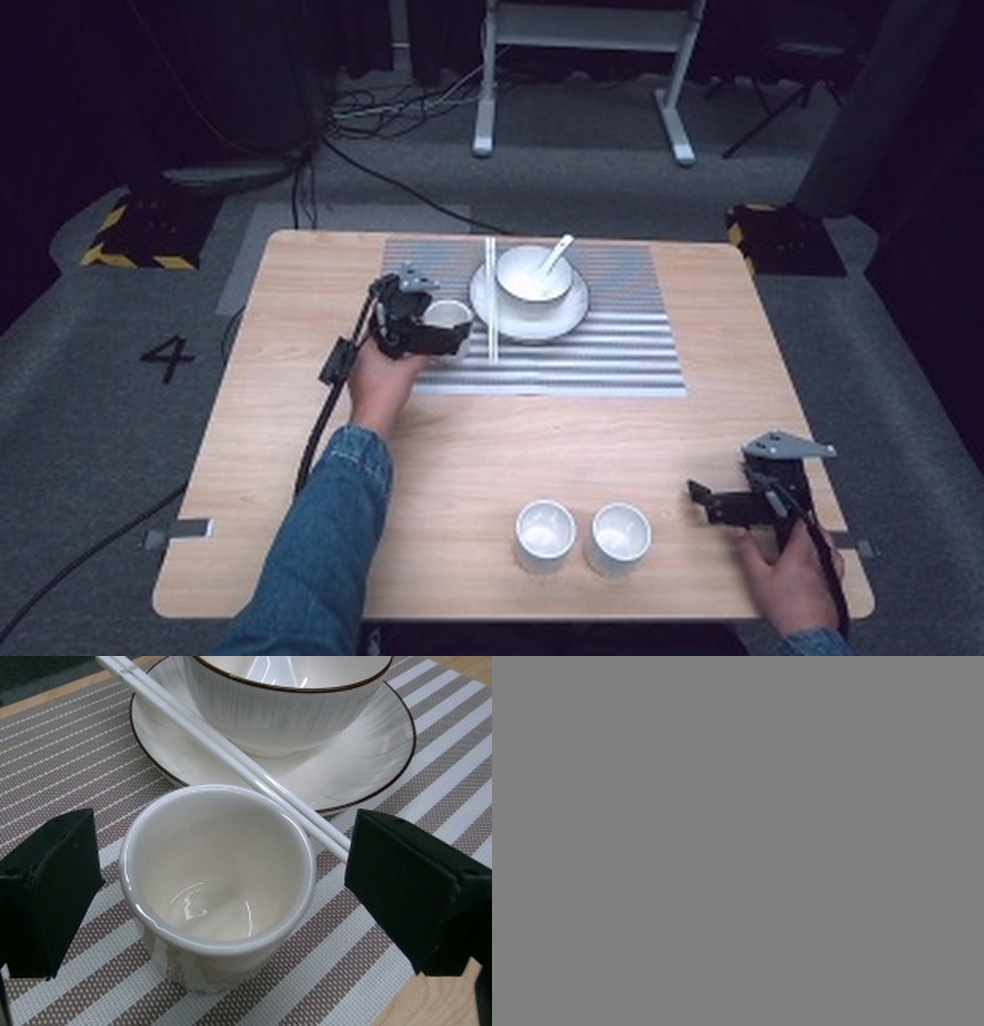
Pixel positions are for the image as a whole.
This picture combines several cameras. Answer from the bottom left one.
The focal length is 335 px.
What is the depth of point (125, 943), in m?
0.162
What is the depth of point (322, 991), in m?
0.151
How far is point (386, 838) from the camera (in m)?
0.087
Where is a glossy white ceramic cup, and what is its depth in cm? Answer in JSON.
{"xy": [216, 887], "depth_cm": 17.9}
